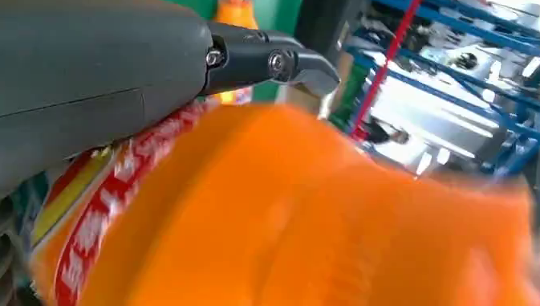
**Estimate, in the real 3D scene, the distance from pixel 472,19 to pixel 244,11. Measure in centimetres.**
roughly 261.9 cm

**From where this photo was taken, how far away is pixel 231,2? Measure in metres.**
The camera is 0.511 m from pixel 231,2.

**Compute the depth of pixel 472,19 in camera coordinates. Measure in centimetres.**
Around 255.6 cm.

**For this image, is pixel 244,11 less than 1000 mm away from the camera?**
Yes

